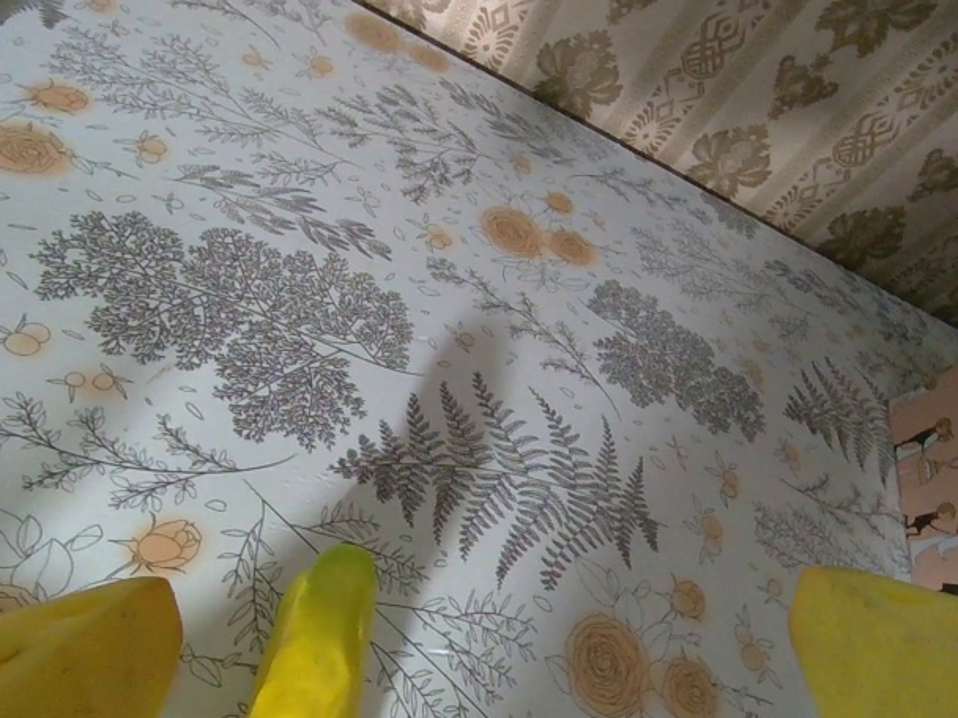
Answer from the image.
Prompt: Tell me whether the yellow banana-like toy near <315, 652> is above or below the gripper axis in the wrist view, and how far. Round it.
Response: 6 centimetres down.

Prompt: From the wrist camera, does the yellow banana-like toy near <315, 652> show up left or right of the gripper?
Response: Left.

Prompt: Distance the end effector must still advance to come level with the yellow banana-like toy near <315, 652>? Round it.
Response: 4 centimetres.

